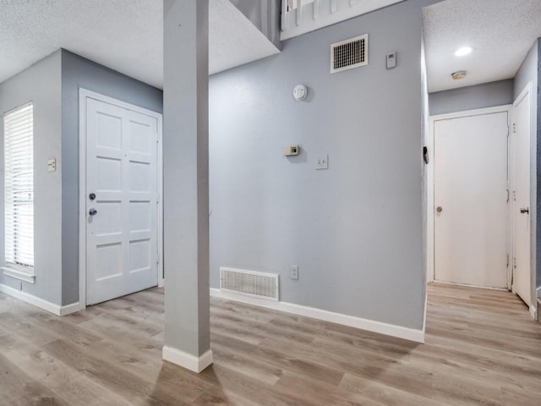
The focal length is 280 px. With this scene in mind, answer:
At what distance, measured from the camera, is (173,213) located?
1.84 m

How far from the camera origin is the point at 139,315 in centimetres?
261

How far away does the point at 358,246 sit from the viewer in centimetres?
232

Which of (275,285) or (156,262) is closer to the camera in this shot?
(275,285)

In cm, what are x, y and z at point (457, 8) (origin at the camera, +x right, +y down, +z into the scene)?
(138, -143, 207)

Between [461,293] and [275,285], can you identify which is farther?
[461,293]

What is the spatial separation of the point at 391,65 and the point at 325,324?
7.09ft

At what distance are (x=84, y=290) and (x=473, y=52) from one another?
14.6ft

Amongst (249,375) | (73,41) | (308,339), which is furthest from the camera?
(73,41)

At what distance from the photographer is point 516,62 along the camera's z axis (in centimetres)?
293

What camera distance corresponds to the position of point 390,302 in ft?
7.21

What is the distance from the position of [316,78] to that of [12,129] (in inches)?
138

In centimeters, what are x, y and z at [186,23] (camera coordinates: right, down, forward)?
(-53, -113, 176)

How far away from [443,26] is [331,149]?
1309mm

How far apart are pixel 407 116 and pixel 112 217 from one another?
303cm

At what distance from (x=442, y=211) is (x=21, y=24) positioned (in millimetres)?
4782

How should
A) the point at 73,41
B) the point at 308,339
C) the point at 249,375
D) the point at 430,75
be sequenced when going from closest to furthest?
the point at 249,375 < the point at 308,339 < the point at 73,41 < the point at 430,75

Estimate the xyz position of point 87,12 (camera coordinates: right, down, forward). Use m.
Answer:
(-1.40, -1.46, 2.15)

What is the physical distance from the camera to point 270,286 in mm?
2758

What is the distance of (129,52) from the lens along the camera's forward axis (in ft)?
8.87

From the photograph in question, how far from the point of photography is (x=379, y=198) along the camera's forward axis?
2242 millimetres

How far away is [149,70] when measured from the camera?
309 centimetres

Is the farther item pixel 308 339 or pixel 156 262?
pixel 156 262
